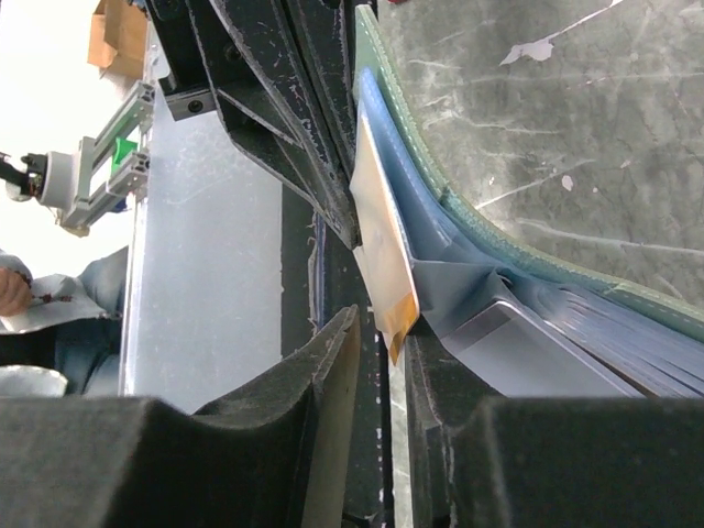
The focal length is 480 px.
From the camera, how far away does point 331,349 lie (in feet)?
0.35

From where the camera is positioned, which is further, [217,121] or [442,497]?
[217,121]

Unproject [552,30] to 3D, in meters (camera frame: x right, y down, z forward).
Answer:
(0.109, -0.127, 0.249)

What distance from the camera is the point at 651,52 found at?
20.7cm

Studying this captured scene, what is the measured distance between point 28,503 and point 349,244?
0.14m

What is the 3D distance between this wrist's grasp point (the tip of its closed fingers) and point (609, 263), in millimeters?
129

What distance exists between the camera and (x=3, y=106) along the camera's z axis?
91.09 inches

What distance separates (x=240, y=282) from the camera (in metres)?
0.48

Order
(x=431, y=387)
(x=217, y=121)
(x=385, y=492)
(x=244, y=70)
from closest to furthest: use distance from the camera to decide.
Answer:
(x=431, y=387) < (x=244, y=70) < (x=385, y=492) < (x=217, y=121)

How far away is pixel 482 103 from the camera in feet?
0.92

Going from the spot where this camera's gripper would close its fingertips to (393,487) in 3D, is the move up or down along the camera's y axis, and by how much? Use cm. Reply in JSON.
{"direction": "down", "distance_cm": 12.3}

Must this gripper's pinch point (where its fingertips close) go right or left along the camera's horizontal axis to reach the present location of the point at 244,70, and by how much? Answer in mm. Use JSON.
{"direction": "left", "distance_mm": 48}

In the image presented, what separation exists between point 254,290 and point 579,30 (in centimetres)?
33.6

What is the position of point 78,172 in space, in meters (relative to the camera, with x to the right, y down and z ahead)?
(-0.517, -0.175, 0.953)

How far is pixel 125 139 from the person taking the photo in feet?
2.88

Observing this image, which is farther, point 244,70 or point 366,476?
point 366,476

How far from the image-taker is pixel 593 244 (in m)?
0.22

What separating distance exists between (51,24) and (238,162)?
2.65 meters

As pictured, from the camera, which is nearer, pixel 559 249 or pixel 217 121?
pixel 559 249

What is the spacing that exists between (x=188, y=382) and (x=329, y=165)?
0.45 metres

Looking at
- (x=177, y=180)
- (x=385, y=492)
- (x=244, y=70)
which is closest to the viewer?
(x=244, y=70)

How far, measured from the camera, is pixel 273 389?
86 millimetres

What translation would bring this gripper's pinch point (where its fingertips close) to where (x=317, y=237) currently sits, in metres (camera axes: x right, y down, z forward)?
(-0.035, -0.039, 0.236)

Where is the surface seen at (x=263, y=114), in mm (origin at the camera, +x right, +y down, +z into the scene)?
(-32, -55, 178)

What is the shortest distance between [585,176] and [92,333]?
3.492ft

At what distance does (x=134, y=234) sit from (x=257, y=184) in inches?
15.24

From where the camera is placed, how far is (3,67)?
2.35 metres
